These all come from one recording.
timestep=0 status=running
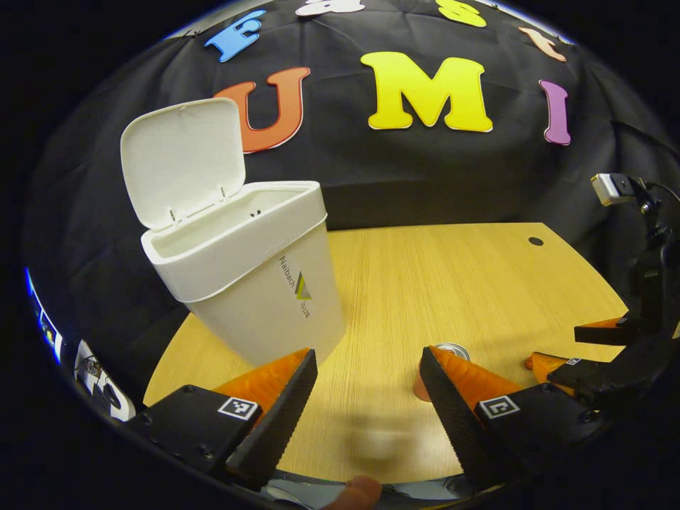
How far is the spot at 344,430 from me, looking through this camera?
22.1 centimeters.
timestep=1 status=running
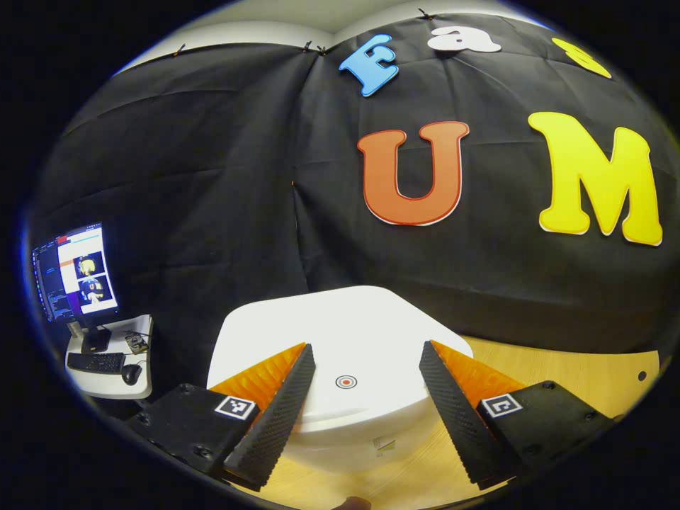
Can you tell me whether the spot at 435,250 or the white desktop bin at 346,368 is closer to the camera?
The white desktop bin at 346,368.
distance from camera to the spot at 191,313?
66.9 centimeters.
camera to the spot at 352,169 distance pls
61.3 centimeters.
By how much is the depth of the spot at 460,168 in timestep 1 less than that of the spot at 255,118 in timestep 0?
9.6 centimeters.
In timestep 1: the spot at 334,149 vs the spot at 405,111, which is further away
The spot at 334,149.
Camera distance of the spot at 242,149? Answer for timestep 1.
64.2 centimeters.
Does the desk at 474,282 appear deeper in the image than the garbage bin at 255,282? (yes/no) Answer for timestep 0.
Yes.
